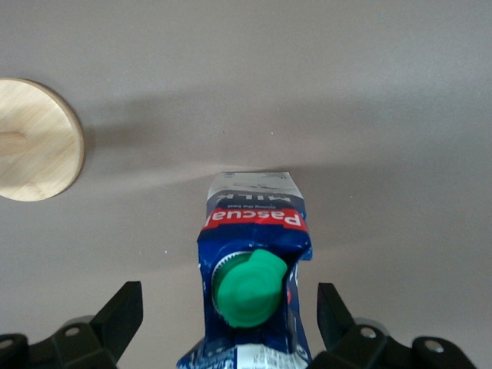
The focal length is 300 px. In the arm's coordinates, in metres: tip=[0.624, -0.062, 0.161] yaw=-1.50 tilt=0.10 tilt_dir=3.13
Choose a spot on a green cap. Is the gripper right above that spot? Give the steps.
Green cap: at (248, 286)
Spot straight below the gripper: (229, 300)
Offset right in the picture: about 0.011 m
Offset up in the picture: about 0.023 m
Picture right, in the arm's axes = (cos(yaw), sin(yaw)) = (cos(-1.50), sin(-1.50)) = (0.071, -0.997)
Picture up, in the arm's axes = (-sin(yaw), cos(yaw)) = (0.997, 0.071)
Move = offset right * picture right + offset up * picture up = 0.011 * (0.071, -0.997) + 0.023 * (0.997, 0.071) = (0.024, -0.009) m
Target = tip + move = (0.624, -0.062) + (0.024, -0.009) = (0.648, -0.071) m
Distance to move = sqrt(0.024^2 + (-0.009)^2) = 0.026 m
Lined up (within 0.02 m)? 0.026 >= 0.02, so no
